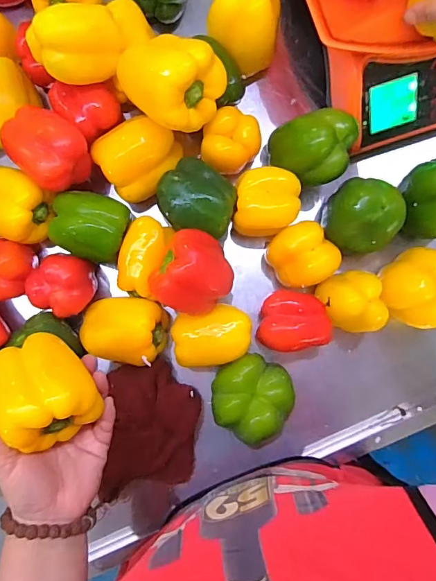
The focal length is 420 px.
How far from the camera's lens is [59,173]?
0.43m

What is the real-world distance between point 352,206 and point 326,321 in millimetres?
131

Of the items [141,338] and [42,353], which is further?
[141,338]

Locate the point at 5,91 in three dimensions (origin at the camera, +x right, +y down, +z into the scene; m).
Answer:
(-0.239, -0.224, 0.446)

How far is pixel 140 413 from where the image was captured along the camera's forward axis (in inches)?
18.83

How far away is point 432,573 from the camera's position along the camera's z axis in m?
0.22

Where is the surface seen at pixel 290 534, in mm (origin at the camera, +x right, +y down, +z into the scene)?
(45, 153, 273)

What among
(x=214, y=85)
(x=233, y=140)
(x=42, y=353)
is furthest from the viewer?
(x=233, y=140)

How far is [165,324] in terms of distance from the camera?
50.7 centimetres

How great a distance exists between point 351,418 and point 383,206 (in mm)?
271

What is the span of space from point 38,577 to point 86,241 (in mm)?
314

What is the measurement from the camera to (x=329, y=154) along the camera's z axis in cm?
46.0

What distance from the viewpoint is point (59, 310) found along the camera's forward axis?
1.541 ft

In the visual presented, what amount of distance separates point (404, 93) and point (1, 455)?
56.5cm

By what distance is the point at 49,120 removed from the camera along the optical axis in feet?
1.43

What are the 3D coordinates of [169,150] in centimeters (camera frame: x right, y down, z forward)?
(-5.8, -16.6, 48.2)

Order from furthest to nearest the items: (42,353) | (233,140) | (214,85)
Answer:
1. (233,140)
2. (214,85)
3. (42,353)

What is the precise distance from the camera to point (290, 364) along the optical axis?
57.5cm

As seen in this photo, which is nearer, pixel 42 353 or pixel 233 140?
pixel 42 353

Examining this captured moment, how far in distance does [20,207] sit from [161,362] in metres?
0.25

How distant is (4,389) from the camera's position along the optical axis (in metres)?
0.33

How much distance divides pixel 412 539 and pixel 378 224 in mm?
312

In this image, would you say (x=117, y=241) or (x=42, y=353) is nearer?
(x=42, y=353)
